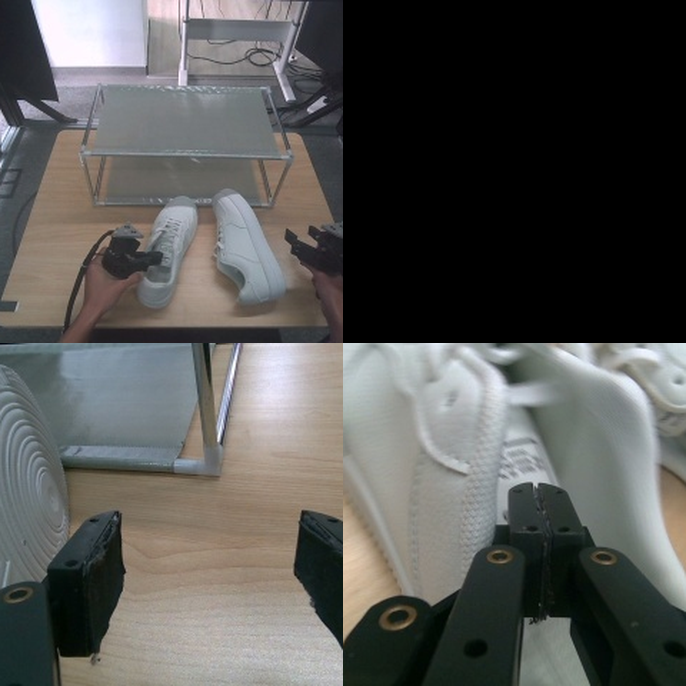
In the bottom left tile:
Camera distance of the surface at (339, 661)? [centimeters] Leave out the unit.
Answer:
14.5
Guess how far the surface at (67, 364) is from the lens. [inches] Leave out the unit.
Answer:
16.1
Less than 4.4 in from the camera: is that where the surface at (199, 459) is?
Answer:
no
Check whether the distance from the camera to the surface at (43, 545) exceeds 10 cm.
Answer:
yes
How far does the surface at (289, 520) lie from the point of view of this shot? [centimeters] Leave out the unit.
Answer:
20.1
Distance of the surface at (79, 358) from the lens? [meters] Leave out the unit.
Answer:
0.420
